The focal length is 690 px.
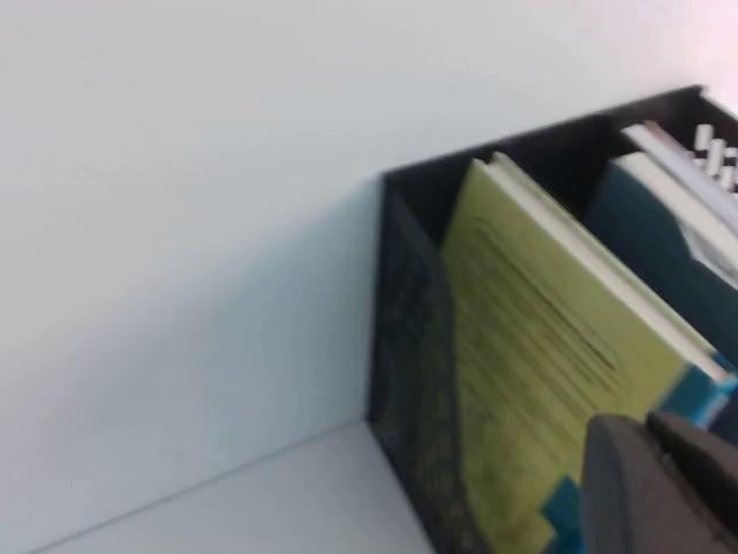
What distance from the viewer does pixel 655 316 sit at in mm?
346

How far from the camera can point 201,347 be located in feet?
1.482

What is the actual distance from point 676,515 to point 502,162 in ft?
1.217

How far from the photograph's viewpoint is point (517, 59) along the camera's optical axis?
0.392 meters

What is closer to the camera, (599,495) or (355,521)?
(599,495)

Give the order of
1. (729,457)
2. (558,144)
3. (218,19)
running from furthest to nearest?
(558,144) → (218,19) → (729,457)

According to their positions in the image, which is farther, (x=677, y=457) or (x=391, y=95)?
(x=391, y=95)

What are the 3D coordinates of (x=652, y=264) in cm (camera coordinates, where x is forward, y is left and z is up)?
(45.5, -18.7, 1.4)

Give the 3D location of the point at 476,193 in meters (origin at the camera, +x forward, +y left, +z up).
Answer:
(0.436, -0.070, 0.058)

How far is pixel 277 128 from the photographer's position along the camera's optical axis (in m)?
0.351

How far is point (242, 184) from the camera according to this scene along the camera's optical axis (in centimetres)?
36.8

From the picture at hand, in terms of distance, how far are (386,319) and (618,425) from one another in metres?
0.385

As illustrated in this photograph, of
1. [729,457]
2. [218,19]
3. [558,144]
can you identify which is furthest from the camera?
[558,144]

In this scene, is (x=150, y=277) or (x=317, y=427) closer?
(x=150, y=277)

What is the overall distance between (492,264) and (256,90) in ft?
0.628

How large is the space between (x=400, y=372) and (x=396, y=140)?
6.96 inches

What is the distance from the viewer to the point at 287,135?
14.04 inches

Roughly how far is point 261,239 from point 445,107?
129 mm

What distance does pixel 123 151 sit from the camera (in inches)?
12.70

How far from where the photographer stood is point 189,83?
31.3 cm

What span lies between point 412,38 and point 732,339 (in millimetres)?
252

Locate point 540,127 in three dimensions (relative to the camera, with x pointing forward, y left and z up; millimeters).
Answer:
(441, -111, 100)

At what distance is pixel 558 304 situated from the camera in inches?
15.64
